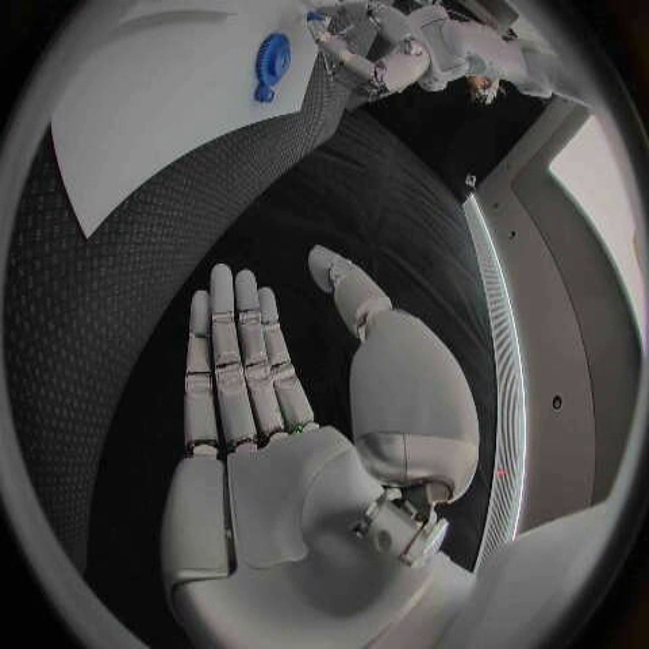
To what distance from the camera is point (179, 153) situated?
0.116 m

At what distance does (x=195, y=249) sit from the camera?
226 millimetres

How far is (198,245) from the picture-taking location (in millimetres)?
228

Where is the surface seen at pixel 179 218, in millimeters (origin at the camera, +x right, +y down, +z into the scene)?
(-168, -101, 165)

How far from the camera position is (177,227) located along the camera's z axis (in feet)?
0.559

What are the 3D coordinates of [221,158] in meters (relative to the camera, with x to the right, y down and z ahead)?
(-0.127, -0.170, 0.177)

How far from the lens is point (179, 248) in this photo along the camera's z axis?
0.190 m

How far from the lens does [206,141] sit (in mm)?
138

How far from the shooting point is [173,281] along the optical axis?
8.16 inches

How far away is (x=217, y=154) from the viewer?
167 millimetres

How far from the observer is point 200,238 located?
22.7 cm

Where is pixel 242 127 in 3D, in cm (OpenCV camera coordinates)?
(-10.2, -20.9, 17.6)
